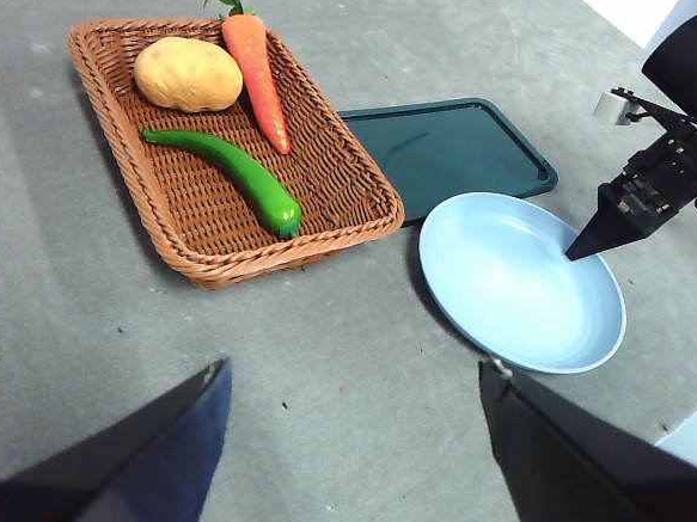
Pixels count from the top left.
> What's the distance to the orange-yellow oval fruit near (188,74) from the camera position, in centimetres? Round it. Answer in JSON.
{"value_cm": 47}
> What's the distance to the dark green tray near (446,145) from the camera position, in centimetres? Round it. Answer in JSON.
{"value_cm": 61}
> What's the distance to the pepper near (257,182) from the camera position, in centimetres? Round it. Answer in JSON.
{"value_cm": 44}
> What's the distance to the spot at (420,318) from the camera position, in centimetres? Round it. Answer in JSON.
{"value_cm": 45}
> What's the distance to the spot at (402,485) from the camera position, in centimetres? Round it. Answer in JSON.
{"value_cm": 36}
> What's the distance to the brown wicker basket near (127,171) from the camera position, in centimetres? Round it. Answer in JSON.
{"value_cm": 38}
